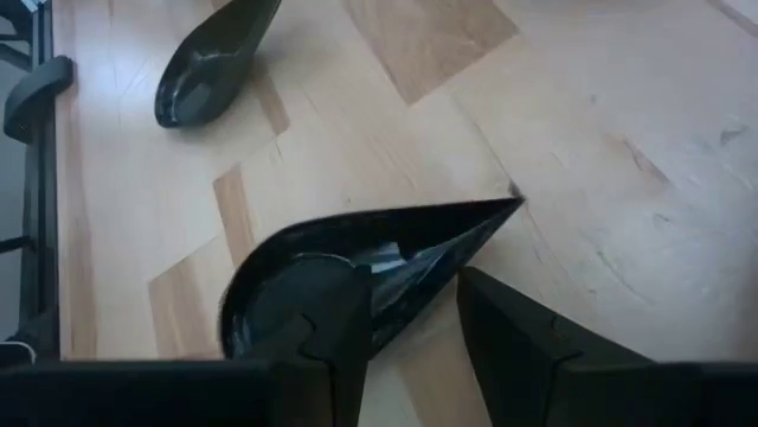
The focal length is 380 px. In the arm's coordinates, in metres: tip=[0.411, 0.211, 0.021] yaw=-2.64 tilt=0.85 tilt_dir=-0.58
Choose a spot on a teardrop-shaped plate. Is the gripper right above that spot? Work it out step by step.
Teardrop-shaped plate: at (409, 244)
Spot straight below the gripper: (415, 280)
Gap right in the picture ≈ 0.000 m
Gap up in the picture ≈ 0.009 m
Picture right, in the arm's axes = (cos(yaw), sin(yaw)) = (cos(-2.64), sin(-2.64)) = (-0.877, -0.481)
Picture up, in the arm's axes = (-sin(yaw), cos(yaw)) = (0.481, -0.877)
Move = gap right × picture right + gap up × picture up = 0.000 × (-0.877, -0.481) + 0.009 × (0.481, -0.877) = (0.004, -0.008) m
Goal = tip + move = (0.411, 0.211) + (0.004, -0.008) = (0.415, 0.203) m
Length of the move = √(0.004² + (-0.008)²) = 0.009 m
Lined up (within 0.02 m)? 0.009 < 0.02, so yes
